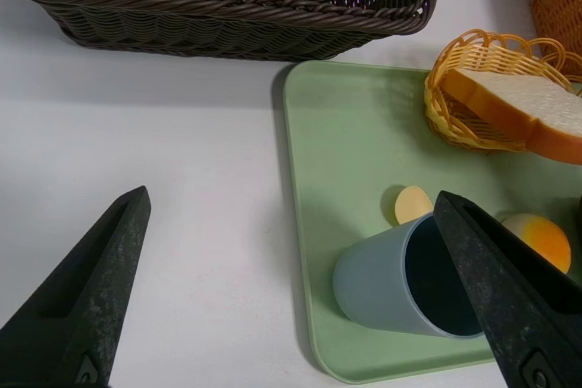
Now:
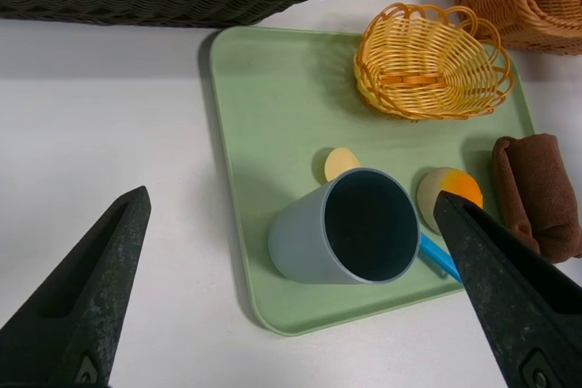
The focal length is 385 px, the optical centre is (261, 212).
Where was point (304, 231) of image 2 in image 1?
[379, 272]
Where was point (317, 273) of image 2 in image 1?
[390, 319]
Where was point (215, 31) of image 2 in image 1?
[290, 65]
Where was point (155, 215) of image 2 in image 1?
[220, 243]
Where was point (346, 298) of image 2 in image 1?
[415, 348]
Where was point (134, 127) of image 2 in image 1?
[205, 154]
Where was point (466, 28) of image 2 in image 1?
[552, 62]
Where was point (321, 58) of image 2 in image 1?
[394, 94]
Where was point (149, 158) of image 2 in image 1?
[217, 186]
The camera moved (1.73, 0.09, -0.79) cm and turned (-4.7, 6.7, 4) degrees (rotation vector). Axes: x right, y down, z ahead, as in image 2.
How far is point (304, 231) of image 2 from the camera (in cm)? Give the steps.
Match in image 1: (379, 272)
Lens distortion: small
Corrected for the turn = (379, 272) rotated by (4.7, -6.7, -4) degrees = (333, 232)
Parallax in x = 333 - 304 = 29 px
Pixels from centre = 333 - 261 = 72 px
Depth = (focal length · move right - pixels from centre · move ahead) / parallax = (385 · 1.73 - 72 · (-0.79)) / 29 = (666.05 - (-56.88)) / 29 = 722.93 / 29 = 24.9 cm
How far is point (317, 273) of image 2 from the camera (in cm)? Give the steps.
Match in image 1: (390, 319)
Lens distortion: small
Corrected for the turn = (390, 319) rotated by (4.7, -6.7, -4) degrees = (345, 276)
Parallax in x = 345 - 317 = 28 px
Pixels from centre = 345 - 261 = 84 px
Depth = (focal length · move right - pixels from centre · move ahead) / parallax = (385 · 1.73 - 84 · (-0.79)) / 28 = (666.05 - (-66.36)) / 28 = 732.41 / 28 = 26.2 cm
